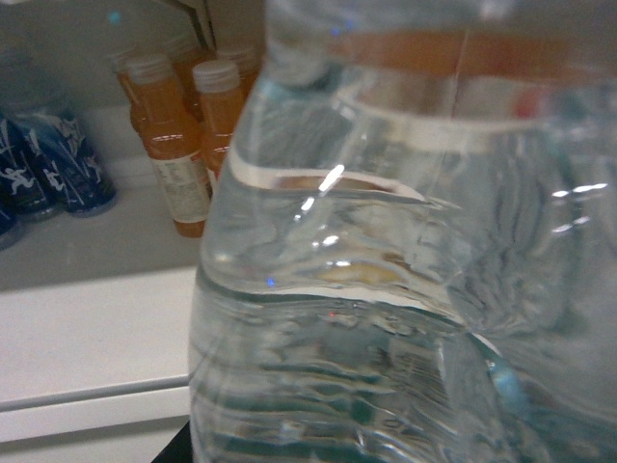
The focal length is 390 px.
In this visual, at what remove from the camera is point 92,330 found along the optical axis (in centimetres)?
37.2

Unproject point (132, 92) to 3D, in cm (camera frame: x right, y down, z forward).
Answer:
(-18.3, -14.8, 38.0)

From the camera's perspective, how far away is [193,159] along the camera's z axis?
40.5cm

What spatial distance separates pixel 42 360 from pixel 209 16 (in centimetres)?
40.3

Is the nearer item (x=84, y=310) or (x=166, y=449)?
(x=166, y=449)

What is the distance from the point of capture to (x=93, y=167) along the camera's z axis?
1.652 feet

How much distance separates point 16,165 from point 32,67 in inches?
4.85

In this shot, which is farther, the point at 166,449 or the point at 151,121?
the point at 151,121

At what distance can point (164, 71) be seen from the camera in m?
0.37

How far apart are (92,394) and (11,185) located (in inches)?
12.64

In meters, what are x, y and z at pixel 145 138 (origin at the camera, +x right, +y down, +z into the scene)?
(-0.176, -0.105, 0.394)

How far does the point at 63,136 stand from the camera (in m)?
0.46

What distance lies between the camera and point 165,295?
0.40m

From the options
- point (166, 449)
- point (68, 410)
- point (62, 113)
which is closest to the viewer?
point (166, 449)

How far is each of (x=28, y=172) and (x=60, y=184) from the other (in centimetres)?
4.1

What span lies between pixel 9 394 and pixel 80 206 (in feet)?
0.86

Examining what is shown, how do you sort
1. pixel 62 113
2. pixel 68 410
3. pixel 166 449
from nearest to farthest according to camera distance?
1. pixel 166 449
2. pixel 68 410
3. pixel 62 113

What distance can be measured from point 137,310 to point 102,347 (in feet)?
0.16

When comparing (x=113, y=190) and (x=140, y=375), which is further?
(x=113, y=190)

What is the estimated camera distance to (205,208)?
1.455ft

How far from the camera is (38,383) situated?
329mm

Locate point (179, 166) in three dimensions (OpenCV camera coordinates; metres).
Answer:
(-0.144, -0.078, 0.404)

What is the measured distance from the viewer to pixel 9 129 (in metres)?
0.45
